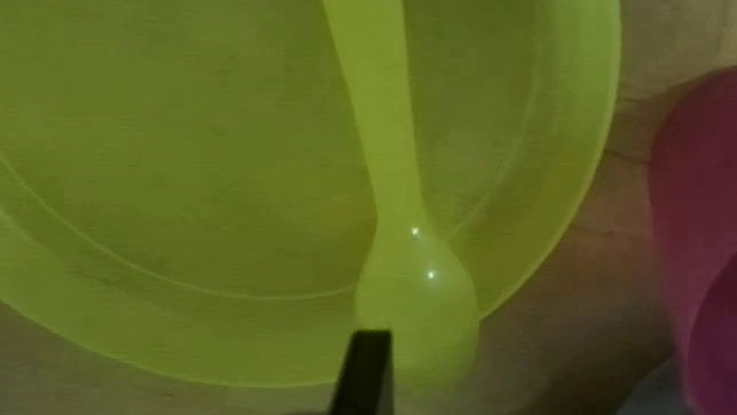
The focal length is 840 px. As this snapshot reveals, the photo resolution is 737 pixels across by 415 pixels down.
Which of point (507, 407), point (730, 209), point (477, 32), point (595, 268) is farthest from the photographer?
point (507, 407)

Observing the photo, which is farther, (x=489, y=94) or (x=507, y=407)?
(x=507, y=407)

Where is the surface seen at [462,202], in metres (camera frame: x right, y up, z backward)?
(0.027, 0.001, -0.238)

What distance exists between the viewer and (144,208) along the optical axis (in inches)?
9.66

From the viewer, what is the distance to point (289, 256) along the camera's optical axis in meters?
0.25

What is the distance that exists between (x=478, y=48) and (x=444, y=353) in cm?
8.1

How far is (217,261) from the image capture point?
0.25 metres

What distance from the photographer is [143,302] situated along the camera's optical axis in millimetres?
253

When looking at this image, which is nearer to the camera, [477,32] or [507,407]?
[477,32]

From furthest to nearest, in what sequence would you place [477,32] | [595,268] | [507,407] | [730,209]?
1. [507,407]
2. [595,268]
3. [477,32]
4. [730,209]

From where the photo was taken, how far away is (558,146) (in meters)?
0.22

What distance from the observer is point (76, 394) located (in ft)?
0.92

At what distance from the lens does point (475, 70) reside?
221 millimetres

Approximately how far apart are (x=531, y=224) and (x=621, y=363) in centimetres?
7.0

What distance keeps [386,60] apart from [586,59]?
1.95 inches

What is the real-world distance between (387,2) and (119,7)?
0.218ft

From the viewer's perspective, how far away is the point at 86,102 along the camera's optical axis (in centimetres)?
23.2

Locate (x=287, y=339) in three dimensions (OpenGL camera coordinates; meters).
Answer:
(-0.024, -0.039, -0.251)

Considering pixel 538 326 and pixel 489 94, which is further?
pixel 538 326

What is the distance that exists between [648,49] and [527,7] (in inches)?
1.32

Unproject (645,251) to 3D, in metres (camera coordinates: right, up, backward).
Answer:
(0.082, -0.013, -0.242)

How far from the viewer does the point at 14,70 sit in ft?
0.75

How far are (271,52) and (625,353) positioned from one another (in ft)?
0.46
